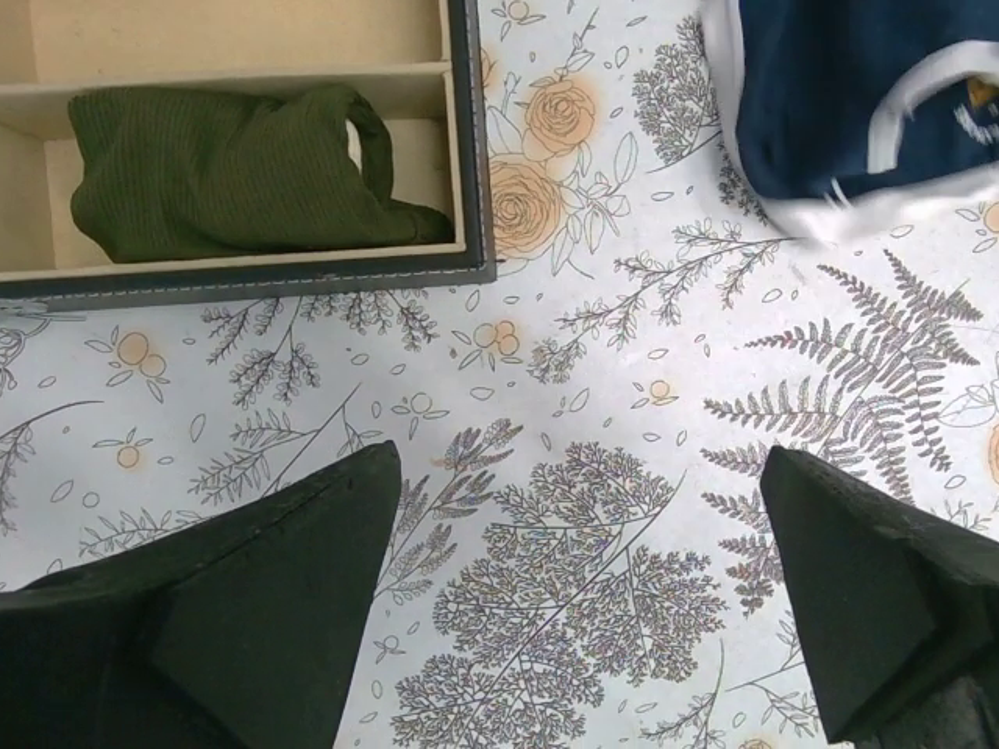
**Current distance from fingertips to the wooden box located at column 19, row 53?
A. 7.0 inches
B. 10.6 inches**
B. 10.6 inches

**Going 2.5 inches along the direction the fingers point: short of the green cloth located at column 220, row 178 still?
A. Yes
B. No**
A. Yes

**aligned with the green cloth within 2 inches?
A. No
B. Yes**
A. No

